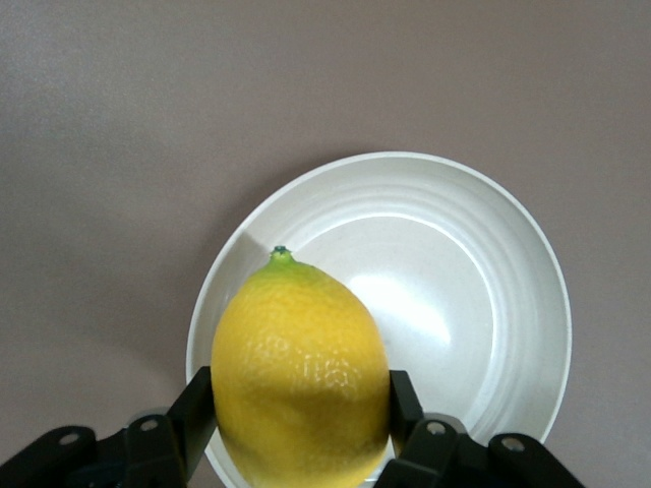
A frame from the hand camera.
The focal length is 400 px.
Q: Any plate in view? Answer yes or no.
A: yes
